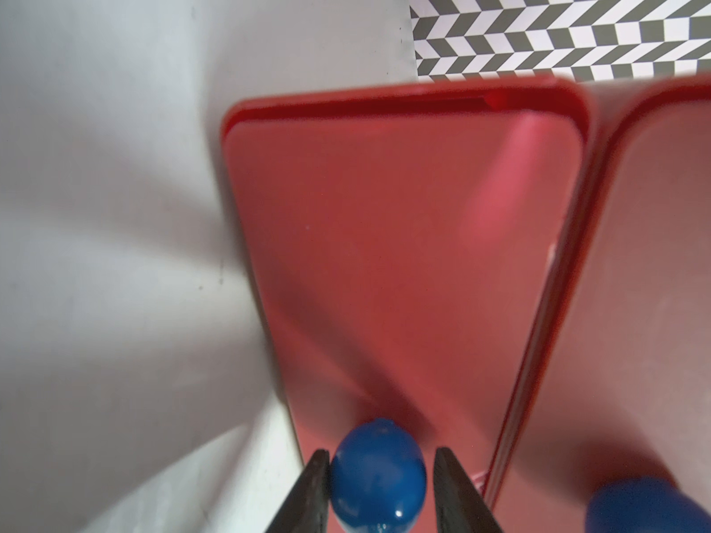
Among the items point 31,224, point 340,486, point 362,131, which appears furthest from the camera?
point 340,486

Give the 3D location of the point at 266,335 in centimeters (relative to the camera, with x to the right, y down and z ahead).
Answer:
(-3.1, 2.3, 10.3)

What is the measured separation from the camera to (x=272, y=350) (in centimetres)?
10.7

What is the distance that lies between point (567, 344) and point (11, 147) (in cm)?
10.4

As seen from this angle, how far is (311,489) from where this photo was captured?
70 millimetres

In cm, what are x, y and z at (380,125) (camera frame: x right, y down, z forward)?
(0.5, -2.7, 6.2)

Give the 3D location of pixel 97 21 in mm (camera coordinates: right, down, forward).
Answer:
(-39, -35, 47)

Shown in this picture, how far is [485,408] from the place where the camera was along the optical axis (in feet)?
0.275

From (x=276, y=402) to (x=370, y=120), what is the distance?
0.317 feet

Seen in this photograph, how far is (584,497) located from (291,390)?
0.315 ft

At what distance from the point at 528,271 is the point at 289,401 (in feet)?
0.289

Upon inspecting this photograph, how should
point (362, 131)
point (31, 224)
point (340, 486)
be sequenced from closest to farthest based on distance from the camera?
point (31, 224) → point (362, 131) → point (340, 486)

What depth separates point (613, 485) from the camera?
0.080 metres

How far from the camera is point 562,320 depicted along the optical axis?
67mm

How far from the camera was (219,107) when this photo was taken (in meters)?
0.073

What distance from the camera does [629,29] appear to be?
298 mm

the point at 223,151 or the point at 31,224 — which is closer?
the point at 31,224

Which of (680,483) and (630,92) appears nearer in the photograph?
(630,92)

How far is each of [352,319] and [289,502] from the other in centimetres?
4.3

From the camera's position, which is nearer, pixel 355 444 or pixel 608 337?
pixel 608 337

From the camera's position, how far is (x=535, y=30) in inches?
12.01

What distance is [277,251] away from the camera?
81 millimetres

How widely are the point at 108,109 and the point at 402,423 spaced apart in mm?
101
